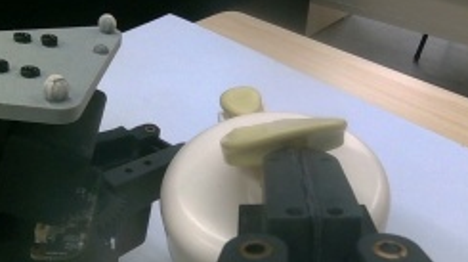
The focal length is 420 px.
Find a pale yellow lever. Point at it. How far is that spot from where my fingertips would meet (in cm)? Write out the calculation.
Where the fingertips would meet: at (292, 180), depth ≈ 11.2 cm
Pale yellow lever: at (253, 142), depth ≈ 10.5 cm
Ahead = object depth − fingertip depth = 10.5 − 11.2 = -0.7 cm
Right of the fingertips ≈ -1.0 cm
Down from the fingertips ≈ -1.0 cm
Distance = √(ahead² + right² + down²) = √((-0.7)² + (-1.0)² + (-1.0)²) = 1.6 cm
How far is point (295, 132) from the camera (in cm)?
10.8
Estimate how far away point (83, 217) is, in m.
0.13
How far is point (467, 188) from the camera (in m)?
0.29
